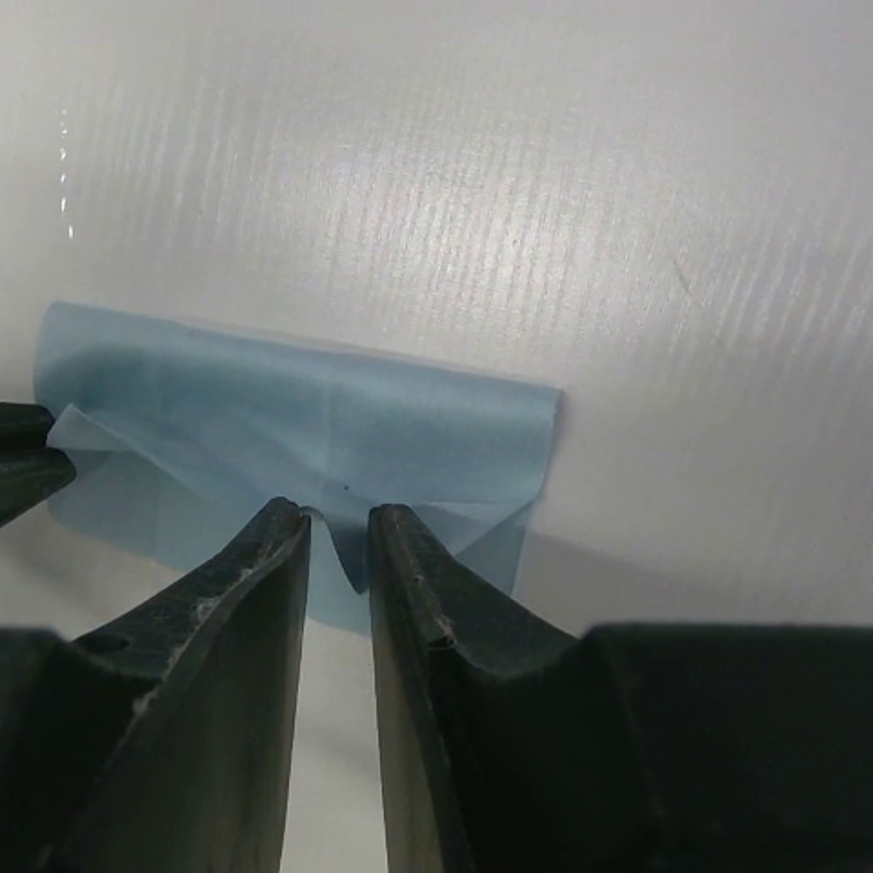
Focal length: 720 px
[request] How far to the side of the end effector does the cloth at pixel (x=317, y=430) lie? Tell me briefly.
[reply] 0.005 m left.
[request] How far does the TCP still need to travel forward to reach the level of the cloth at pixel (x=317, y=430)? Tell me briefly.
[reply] 0.029 m more.
